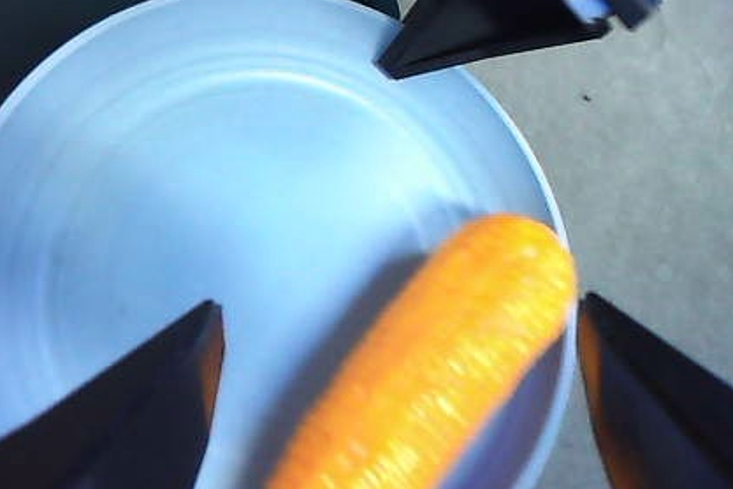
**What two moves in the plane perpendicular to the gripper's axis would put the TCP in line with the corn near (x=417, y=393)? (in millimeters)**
3 to the right, then 88 down

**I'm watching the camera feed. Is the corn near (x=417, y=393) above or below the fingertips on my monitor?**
below

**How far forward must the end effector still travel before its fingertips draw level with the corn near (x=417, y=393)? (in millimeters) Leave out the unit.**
93

